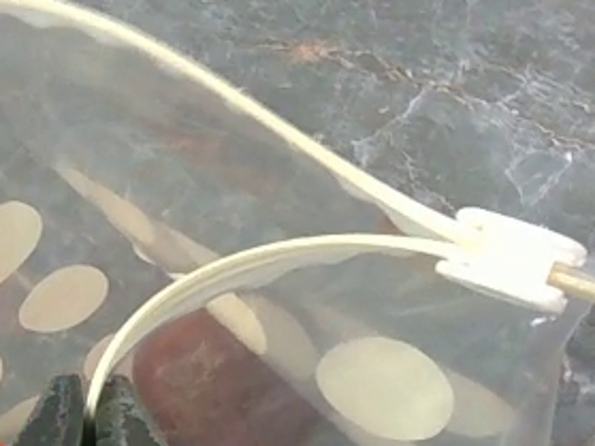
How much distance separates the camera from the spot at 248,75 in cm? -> 45.5 cm
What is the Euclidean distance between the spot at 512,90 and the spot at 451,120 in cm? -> 2.8 cm
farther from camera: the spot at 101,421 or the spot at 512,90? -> the spot at 512,90
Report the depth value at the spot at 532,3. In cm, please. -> 44.1 cm
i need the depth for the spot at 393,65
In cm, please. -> 43.9 cm
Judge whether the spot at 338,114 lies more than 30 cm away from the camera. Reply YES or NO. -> YES
